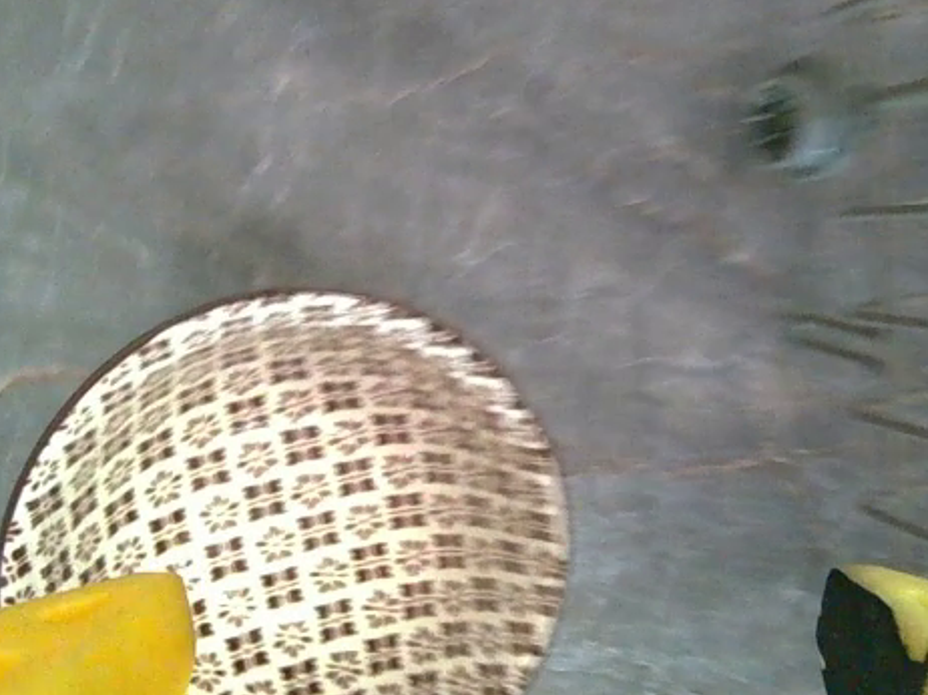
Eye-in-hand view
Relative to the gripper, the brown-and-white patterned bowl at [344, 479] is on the left.
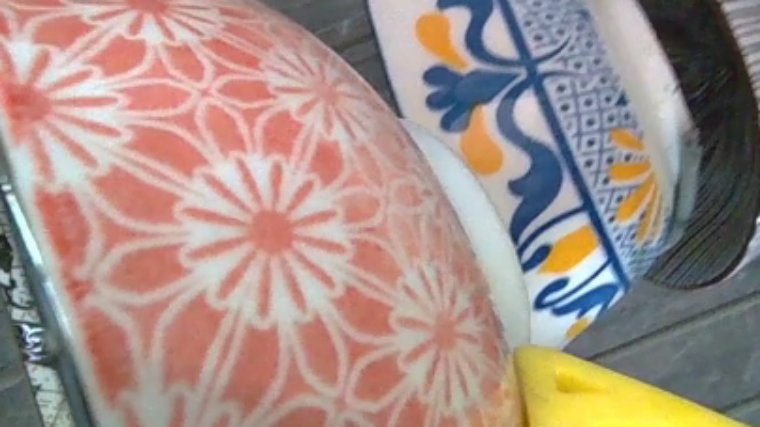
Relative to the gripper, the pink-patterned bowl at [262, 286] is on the left.
